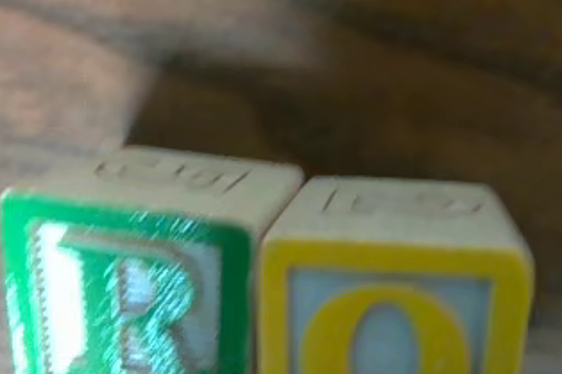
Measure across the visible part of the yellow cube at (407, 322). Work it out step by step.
True span ≈ 3.0 cm
Edges: (259, 315), (526, 329)
Apparent span = √((526 − 259)² + (329 − 315)²) = 267 px
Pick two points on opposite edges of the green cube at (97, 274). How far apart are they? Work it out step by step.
True span ≈ 2.9 cm
Edges: (3, 263), (252, 294)
Apparent span = √((252 − 3)² + (294 − 263)²) = 251 px
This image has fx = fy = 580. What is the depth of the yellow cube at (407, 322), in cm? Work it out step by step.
Depth = focal length × true span ÷ apparent span = 580 × 3.0 ÷ 267 = 6.5 cm
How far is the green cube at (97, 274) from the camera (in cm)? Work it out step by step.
Depth = focal length × true span ÷ apparent span = 580 × 2.9 ÷ 251 = 6.7 cm
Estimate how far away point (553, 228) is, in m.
0.090
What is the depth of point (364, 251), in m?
0.063
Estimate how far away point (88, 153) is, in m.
0.093
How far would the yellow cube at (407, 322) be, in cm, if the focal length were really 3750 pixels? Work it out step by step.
Depth = focal length × true span ÷ apparent span = 3750 × 3.0 ÷ 267 = 42.1 cm
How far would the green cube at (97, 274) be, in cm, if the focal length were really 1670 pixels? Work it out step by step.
Depth = focal length × true span ÷ apparent span = 1670 × 2.9 ÷ 251 = 19.3 cm
